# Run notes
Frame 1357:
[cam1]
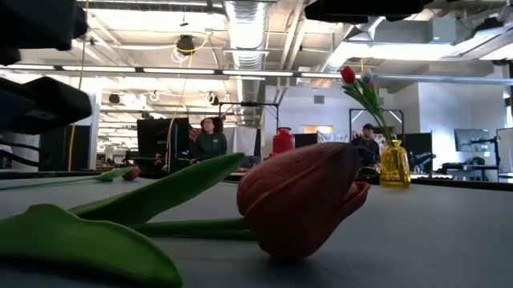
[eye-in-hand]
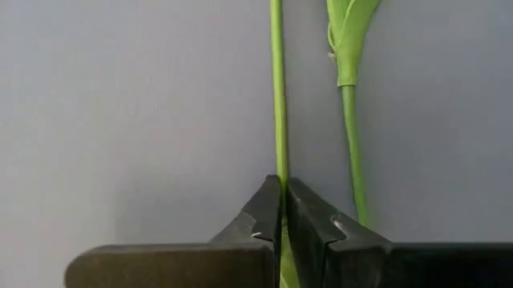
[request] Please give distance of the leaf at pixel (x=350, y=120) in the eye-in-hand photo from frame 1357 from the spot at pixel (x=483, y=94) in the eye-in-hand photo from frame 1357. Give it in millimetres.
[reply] 54
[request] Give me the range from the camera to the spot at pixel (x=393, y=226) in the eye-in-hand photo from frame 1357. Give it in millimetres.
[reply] 103
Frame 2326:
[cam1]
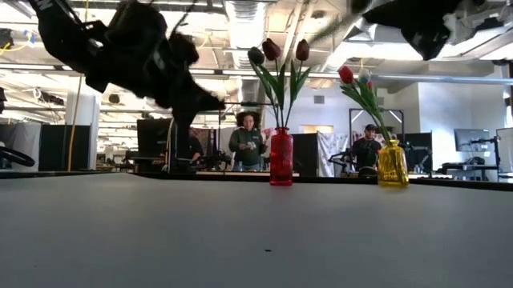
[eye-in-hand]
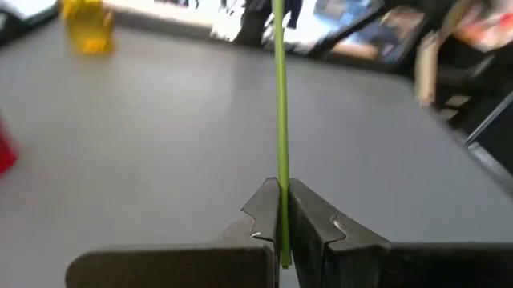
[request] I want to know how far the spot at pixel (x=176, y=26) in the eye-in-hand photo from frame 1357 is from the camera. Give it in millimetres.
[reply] 101
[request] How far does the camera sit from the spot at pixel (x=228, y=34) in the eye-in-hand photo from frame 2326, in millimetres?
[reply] 538
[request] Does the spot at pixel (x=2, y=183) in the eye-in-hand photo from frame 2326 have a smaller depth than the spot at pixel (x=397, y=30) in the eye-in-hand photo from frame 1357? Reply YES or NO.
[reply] NO
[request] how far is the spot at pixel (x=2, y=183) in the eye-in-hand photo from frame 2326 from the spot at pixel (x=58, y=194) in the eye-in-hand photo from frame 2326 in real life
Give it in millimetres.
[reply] 45
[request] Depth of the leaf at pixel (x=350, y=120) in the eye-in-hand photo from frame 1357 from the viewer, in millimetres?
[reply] 100
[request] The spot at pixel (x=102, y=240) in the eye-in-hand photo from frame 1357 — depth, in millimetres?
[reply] 105
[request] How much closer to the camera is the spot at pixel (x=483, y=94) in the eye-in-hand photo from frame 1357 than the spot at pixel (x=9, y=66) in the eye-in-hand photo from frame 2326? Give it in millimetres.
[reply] 232
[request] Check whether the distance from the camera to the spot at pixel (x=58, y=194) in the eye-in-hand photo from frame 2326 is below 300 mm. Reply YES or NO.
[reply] YES
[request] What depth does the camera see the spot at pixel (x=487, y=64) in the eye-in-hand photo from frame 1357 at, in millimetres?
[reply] 100
